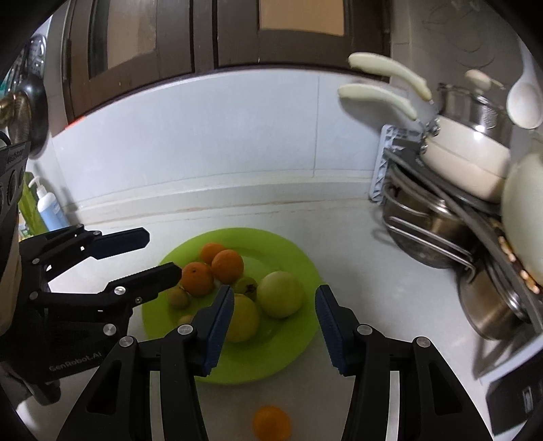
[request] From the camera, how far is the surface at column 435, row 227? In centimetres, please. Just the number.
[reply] 22.9
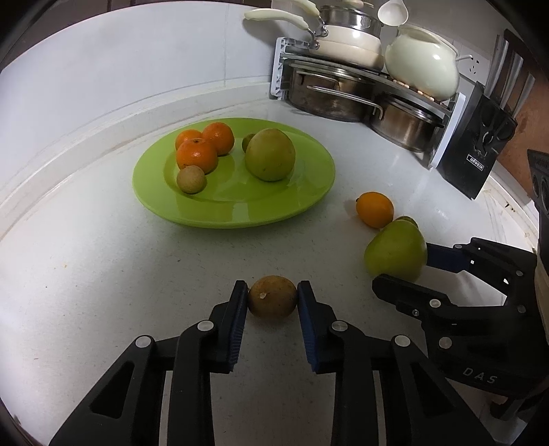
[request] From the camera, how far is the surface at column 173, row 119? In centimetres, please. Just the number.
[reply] 31.3
